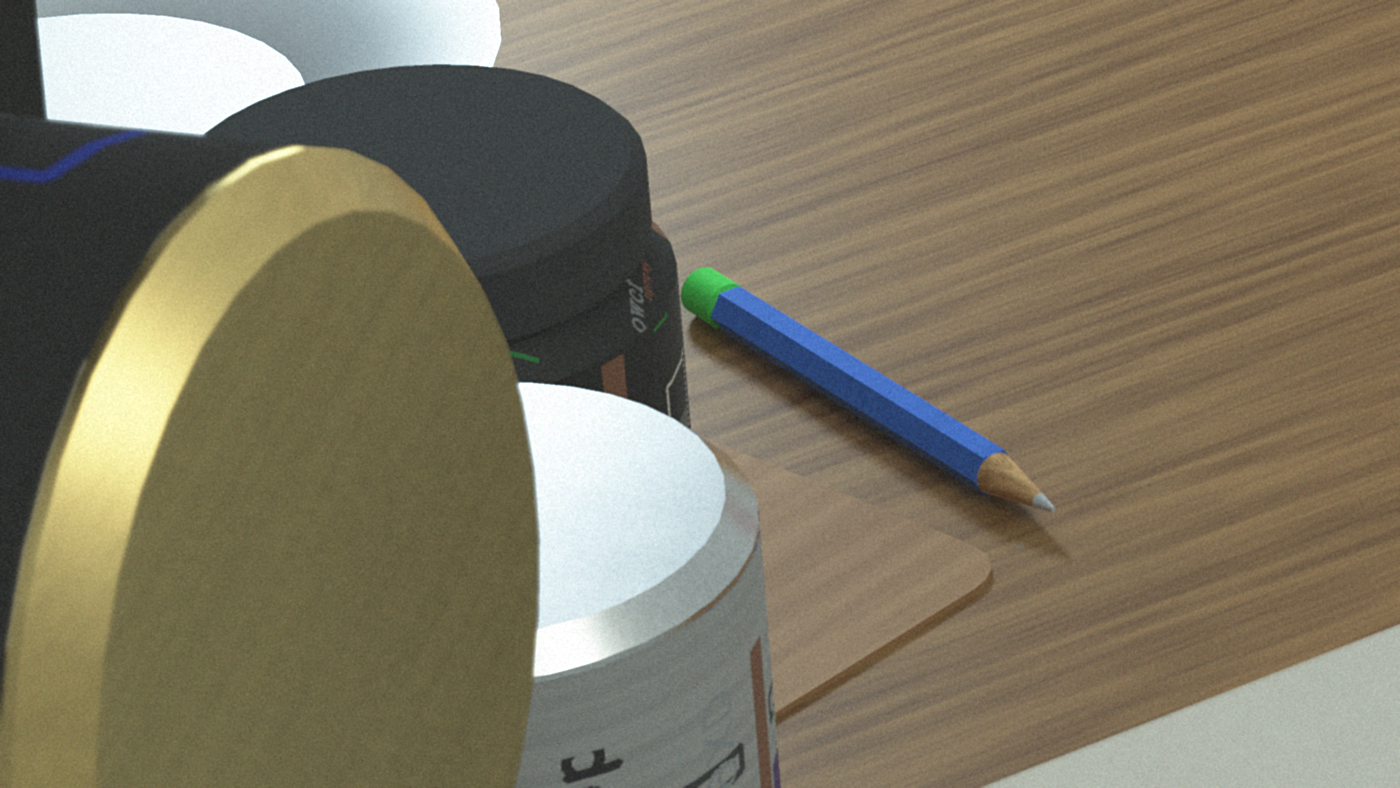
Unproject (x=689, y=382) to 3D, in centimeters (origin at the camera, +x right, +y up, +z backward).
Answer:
(-0.2, 0.2, -104.6)

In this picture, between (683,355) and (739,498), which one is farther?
(683,355)

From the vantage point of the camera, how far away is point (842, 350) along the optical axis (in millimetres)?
1035

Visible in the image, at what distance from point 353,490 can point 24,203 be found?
0.105 feet

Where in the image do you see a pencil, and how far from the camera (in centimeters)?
(858, 388), 102.5 centimeters

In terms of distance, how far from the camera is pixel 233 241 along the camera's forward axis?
0.42 m

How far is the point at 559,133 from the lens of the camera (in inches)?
35.61

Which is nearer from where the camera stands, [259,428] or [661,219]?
[259,428]

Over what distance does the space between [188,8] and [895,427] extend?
0.22 metres

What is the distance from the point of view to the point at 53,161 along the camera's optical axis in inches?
16.96

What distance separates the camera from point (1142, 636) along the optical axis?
3.159 feet

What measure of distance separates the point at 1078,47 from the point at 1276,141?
0.06m

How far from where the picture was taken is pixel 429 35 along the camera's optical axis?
114.1 cm

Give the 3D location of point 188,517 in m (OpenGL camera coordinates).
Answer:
(-0.034, -0.008, -0.416)

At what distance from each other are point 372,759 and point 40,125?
5.1 cm

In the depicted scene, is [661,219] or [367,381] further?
[661,219]

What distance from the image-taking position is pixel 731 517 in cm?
78.5

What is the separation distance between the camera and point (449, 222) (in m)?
0.88
